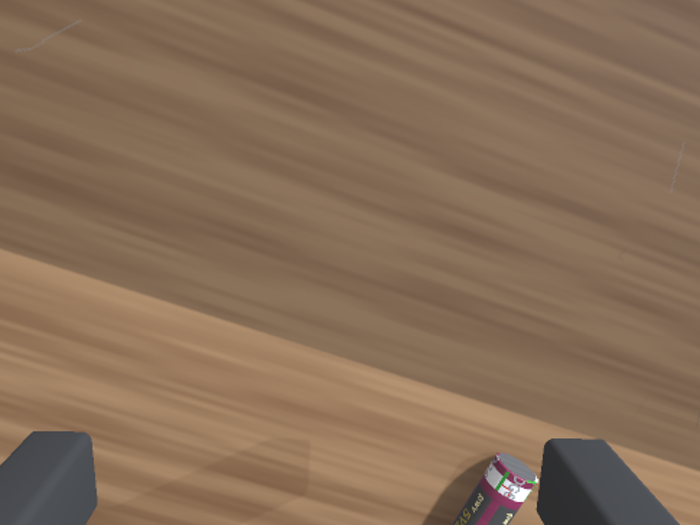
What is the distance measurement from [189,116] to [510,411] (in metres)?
0.132

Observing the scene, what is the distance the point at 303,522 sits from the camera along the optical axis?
0.199 metres

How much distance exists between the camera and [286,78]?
163mm

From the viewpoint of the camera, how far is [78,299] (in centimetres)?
17.4

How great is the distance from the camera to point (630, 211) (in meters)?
0.180

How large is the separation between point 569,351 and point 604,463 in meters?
0.071

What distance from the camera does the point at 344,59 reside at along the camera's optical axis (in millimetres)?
163

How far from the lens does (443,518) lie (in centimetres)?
20.3

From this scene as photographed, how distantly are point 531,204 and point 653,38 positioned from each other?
0.172 feet

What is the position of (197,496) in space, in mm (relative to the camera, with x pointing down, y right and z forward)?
(77, -50, 194)

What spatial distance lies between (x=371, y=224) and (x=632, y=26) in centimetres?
8.6

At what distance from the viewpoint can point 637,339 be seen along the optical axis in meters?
0.191

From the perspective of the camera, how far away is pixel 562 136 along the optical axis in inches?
6.82

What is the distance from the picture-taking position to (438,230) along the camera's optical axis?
0.582 ft

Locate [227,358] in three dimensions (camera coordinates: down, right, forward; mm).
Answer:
(29, -38, 182)

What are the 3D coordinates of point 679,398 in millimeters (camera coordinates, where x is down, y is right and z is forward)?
(44, 105, 198)
